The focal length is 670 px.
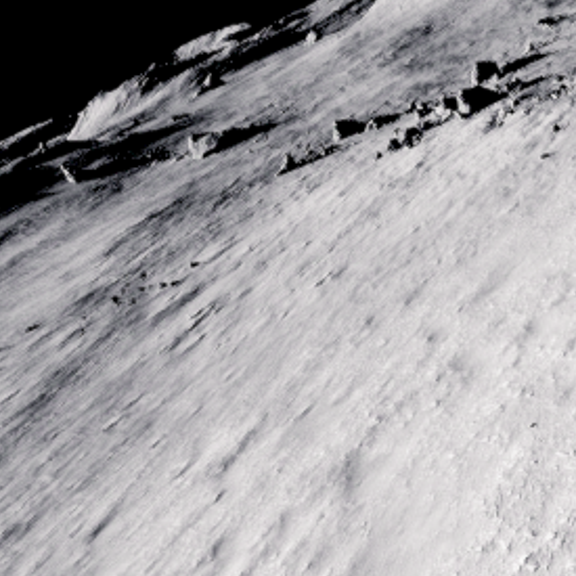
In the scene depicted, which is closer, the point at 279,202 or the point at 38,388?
the point at 38,388

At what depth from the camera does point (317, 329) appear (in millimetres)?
14610

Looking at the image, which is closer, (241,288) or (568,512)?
(568,512)

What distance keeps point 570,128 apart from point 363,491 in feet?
42.4

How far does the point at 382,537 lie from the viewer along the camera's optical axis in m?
6.89

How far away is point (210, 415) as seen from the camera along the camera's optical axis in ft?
45.5

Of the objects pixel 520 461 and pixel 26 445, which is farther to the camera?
pixel 26 445

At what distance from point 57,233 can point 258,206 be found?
133 feet

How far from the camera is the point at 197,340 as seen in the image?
1954 cm

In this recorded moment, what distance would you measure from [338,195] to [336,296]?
13109 mm

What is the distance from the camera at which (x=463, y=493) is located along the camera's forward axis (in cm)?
666

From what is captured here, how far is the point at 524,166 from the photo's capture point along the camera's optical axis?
16.2 metres

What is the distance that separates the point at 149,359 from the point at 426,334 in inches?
457

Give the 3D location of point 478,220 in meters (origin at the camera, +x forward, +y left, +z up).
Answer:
(14.41, -4.17, 1.40)

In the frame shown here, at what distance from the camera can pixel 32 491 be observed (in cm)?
1569

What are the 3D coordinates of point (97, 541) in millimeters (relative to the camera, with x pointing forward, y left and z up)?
(11588, 3272, -4438)

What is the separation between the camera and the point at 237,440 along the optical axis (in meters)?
11.8

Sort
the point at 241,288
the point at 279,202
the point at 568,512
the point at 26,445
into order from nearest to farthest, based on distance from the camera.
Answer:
the point at 568,512
the point at 26,445
the point at 241,288
the point at 279,202

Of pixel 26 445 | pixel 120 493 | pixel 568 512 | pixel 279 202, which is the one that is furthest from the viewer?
pixel 279 202

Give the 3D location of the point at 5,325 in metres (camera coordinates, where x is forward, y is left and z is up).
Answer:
(41.68, 16.51, -2.49)

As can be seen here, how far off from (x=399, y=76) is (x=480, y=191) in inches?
2136

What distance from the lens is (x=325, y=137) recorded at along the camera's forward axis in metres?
54.3

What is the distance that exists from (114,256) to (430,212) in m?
32.9
